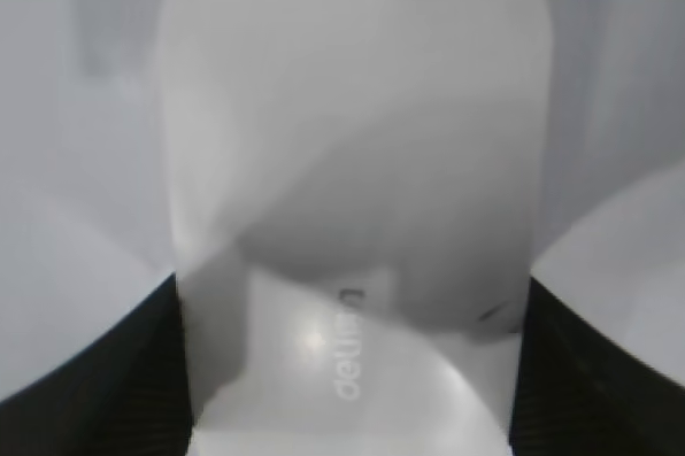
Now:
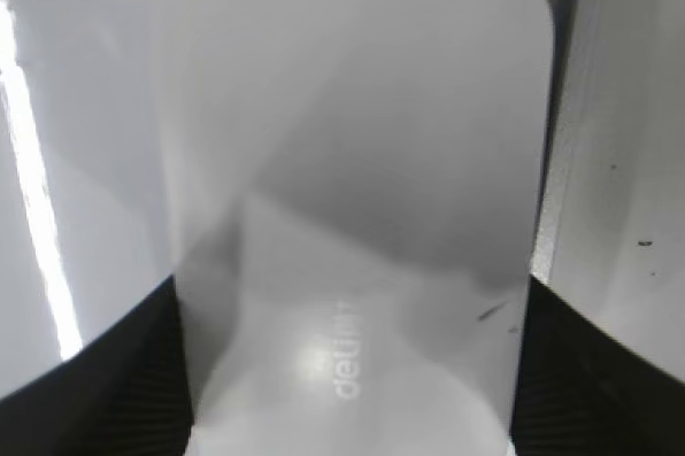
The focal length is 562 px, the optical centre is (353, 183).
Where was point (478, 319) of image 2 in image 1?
moved
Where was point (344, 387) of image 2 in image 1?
moved
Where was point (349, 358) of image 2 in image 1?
moved
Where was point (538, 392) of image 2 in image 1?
on the gripper
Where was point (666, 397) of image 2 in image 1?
on the gripper
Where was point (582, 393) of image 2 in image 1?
on the gripper
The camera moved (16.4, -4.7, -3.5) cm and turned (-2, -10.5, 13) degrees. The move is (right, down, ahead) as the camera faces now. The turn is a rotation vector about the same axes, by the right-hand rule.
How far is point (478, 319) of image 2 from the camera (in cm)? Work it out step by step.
Match in image 1: it moved, so can't triangulate
Depth ≈ 9.8 cm
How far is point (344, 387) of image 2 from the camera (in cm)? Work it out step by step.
Match in image 1: it moved, so can't triangulate
Depth ≈ 10.2 cm
